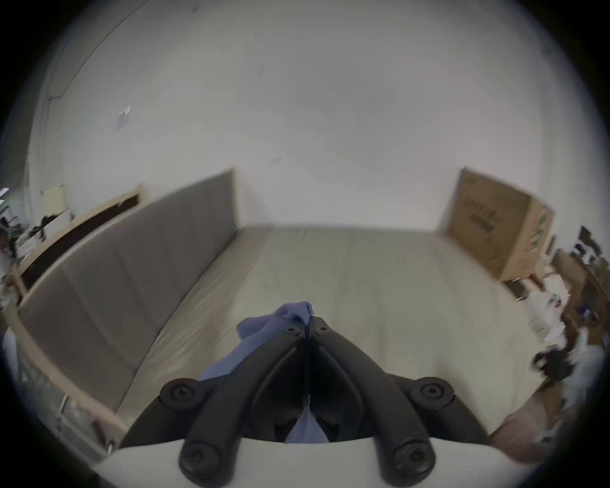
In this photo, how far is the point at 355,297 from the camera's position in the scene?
61.4cm

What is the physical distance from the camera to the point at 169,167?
96.4 cm

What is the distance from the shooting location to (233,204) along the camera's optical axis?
3.333 feet

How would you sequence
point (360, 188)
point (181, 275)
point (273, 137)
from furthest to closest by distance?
point (360, 188) → point (273, 137) → point (181, 275)

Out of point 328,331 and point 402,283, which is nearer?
point 328,331

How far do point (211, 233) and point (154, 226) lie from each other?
354 mm

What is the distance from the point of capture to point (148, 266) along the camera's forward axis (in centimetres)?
39.9

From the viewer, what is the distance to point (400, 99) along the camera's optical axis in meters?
0.730

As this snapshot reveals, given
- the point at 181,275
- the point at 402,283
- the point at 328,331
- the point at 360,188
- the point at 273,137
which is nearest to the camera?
the point at 328,331

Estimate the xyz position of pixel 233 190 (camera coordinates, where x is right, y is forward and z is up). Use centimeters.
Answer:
(-43.4, 100.2, 32.8)

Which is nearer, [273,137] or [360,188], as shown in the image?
[273,137]

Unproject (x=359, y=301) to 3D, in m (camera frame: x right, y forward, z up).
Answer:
(0.190, 0.593, -0.197)

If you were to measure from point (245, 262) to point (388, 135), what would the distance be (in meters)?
1.044

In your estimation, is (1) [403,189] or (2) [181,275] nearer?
(2) [181,275]

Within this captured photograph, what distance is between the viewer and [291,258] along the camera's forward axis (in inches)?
33.43

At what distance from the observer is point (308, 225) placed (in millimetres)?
1143

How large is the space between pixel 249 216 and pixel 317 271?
62.8 cm

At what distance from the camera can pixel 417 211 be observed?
3.464 feet

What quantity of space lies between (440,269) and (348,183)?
697 mm

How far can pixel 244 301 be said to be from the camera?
59.4 cm

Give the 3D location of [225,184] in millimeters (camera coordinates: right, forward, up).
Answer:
(-436, 895, 333)

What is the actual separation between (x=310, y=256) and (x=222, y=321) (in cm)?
49.8

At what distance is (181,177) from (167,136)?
331 millimetres
